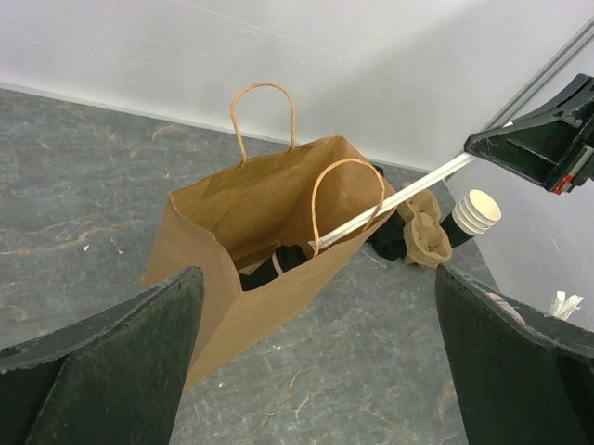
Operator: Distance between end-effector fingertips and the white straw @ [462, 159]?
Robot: Approx. 28.7 cm.
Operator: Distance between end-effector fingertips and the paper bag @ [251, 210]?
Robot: Approx. 39.4 cm.
